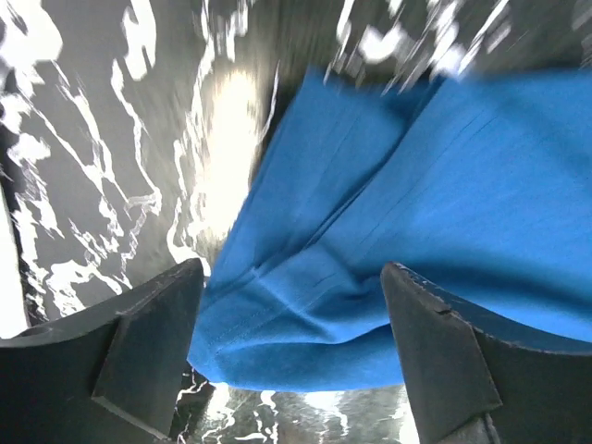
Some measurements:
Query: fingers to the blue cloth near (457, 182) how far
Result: 9.6 cm.
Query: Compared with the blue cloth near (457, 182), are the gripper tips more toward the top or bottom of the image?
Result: Bottom.
